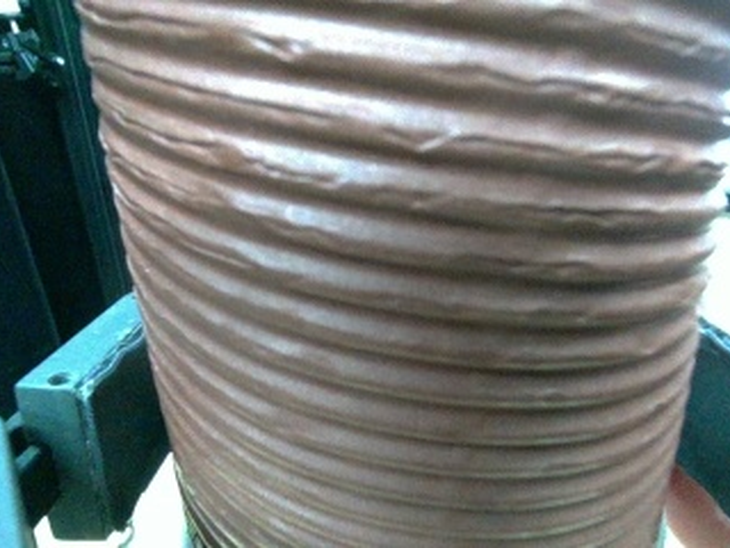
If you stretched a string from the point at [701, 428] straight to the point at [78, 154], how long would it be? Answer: 1413 mm.
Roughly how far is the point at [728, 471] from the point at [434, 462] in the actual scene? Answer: 50 mm.
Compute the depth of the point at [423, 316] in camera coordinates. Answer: 47 mm.
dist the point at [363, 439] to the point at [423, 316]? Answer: 15 mm.
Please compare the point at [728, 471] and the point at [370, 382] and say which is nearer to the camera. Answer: The point at [370, 382].
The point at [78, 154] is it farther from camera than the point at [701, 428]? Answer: Yep.
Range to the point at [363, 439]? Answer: 52 mm.
